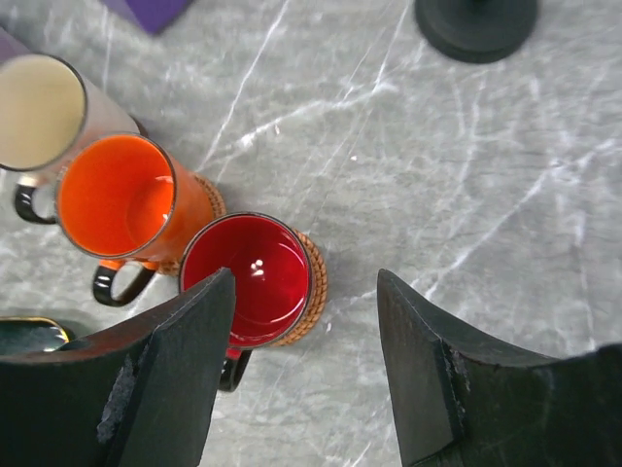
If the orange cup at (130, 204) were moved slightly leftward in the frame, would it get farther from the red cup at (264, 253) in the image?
Yes.
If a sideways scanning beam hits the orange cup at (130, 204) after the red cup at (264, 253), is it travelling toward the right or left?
Left.
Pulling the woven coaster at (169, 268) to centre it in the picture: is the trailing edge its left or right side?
Left.
